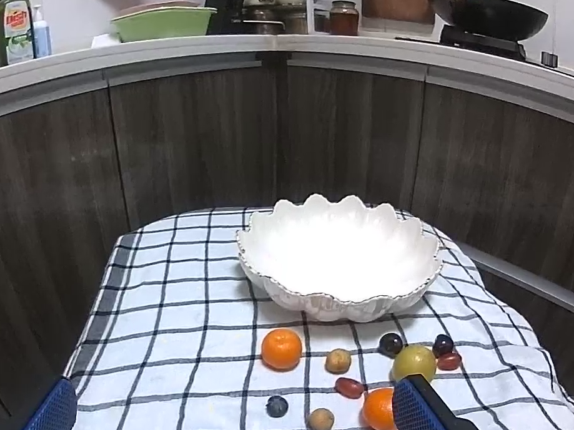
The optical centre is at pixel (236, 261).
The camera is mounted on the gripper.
[request] How is the small round orange mandarin positioned relative to the camera? Give its x, y, z in cm, where the axes are x right, y down, z forward.
[reply] [5.0, 8.5, 38.9]
[request] Can you work out the 3D position of the tiny dark blue berry relative to the camera? Please use x right, y down, z forward and give the numbers in cm.
[reply] [4.1, 13.3, 34.7]
